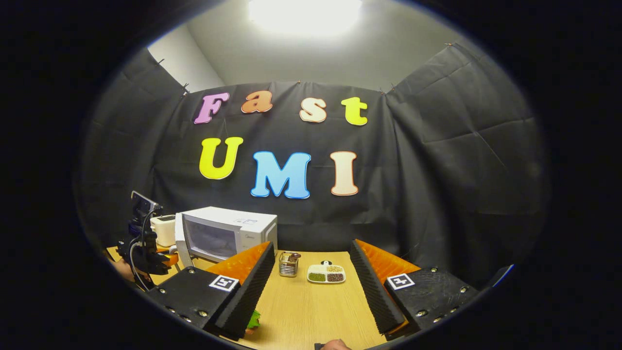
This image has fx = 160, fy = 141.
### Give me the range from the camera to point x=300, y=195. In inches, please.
34.6 in

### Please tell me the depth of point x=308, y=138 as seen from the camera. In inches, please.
36.3 in

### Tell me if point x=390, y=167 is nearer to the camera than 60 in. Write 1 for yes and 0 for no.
1

